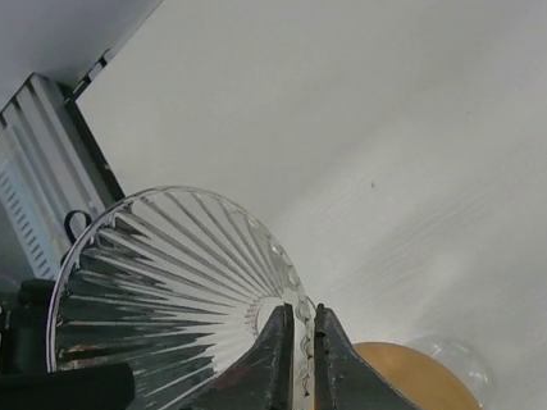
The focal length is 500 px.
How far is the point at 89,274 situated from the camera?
0.181m

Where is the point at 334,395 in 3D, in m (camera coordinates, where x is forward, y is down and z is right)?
(0.080, 0.031, 0.010)

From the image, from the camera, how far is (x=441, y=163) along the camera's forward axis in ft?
1.254

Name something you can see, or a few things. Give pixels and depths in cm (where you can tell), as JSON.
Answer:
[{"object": "dripper", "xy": [167, 283], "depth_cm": 18.9}, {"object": "wooden ring", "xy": [410, 379]}]

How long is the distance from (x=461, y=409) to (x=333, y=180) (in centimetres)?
23.6

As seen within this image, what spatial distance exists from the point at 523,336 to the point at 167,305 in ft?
0.895

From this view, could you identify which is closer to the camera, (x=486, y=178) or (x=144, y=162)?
(x=486, y=178)

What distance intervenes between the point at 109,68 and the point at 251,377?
536 millimetres

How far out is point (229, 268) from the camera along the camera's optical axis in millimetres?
191

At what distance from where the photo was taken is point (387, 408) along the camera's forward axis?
2.87 inches

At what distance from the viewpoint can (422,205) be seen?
38.7 centimetres

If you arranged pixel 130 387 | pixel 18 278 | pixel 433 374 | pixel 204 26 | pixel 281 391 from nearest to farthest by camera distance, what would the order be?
pixel 281 391
pixel 130 387
pixel 433 374
pixel 204 26
pixel 18 278

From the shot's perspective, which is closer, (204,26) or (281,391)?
(281,391)

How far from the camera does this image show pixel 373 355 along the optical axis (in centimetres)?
25.0

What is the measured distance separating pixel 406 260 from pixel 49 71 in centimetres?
48.9

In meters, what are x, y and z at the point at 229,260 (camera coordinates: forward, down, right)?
(0.191, 0.021, -0.016)

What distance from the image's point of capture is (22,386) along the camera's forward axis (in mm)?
152

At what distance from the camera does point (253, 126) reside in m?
0.471
